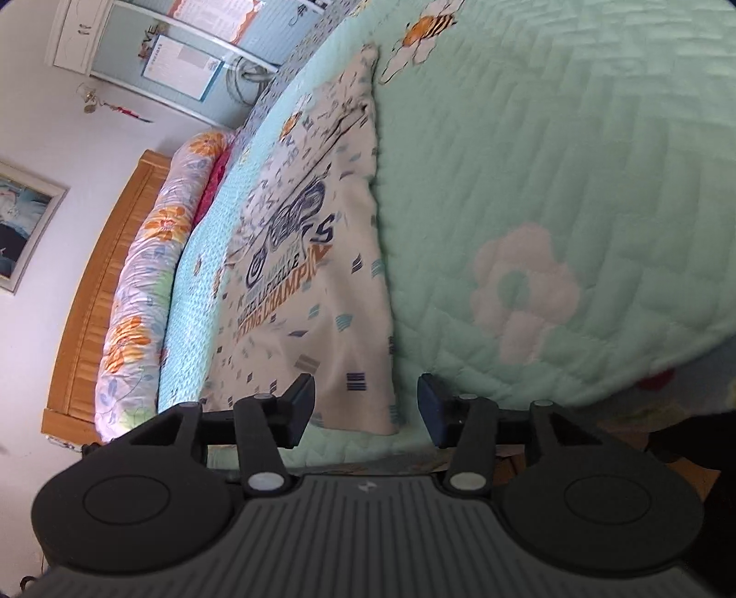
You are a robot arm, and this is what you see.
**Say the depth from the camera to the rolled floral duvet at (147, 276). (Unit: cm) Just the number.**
108.3

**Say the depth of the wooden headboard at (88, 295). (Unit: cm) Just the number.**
124.1

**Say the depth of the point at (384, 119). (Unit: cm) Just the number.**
26.6

